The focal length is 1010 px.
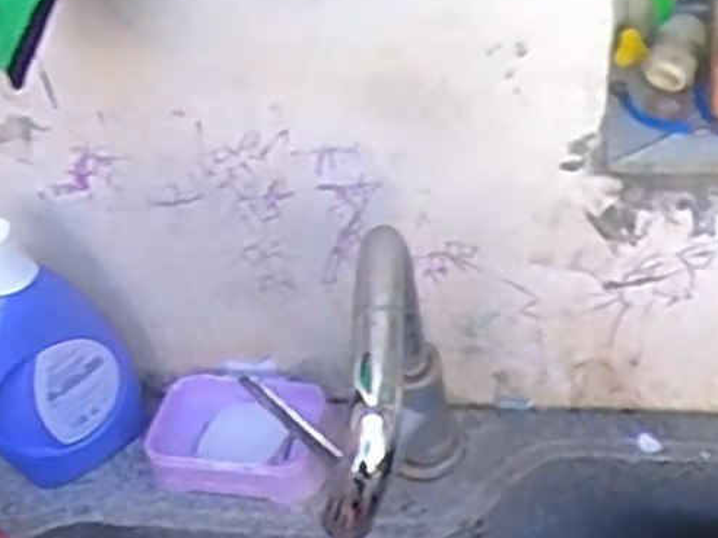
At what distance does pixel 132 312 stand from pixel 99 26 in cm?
24.8

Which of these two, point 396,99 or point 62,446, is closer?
point 396,99

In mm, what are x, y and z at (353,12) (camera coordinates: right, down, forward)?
(-1, -134, 546)

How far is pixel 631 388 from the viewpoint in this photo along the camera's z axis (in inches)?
27.59

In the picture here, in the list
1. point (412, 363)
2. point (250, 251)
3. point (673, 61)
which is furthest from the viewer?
point (250, 251)

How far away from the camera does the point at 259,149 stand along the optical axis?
622mm

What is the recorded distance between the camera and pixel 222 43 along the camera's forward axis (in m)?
0.584

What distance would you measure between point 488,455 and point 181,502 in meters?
0.222

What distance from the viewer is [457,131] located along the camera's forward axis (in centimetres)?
58.4

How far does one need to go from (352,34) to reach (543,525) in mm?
406

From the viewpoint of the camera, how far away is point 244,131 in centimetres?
61.3

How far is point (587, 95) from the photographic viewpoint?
544 millimetres

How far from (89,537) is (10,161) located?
27.4 cm

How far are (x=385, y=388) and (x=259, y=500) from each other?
28.4 centimetres

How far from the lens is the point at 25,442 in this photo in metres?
0.714

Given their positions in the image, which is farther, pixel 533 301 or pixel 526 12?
pixel 533 301

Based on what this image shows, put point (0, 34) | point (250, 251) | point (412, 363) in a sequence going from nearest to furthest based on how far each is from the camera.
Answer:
point (0, 34) < point (412, 363) < point (250, 251)

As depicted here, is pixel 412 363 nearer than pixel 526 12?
No

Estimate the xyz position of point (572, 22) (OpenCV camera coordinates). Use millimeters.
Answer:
(110, -125, 519)

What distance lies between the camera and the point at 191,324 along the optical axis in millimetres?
758

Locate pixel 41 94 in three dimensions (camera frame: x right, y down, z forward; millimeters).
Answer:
(-183, -101, 622)

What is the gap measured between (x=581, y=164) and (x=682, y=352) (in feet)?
0.568

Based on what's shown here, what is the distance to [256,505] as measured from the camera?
2.320ft
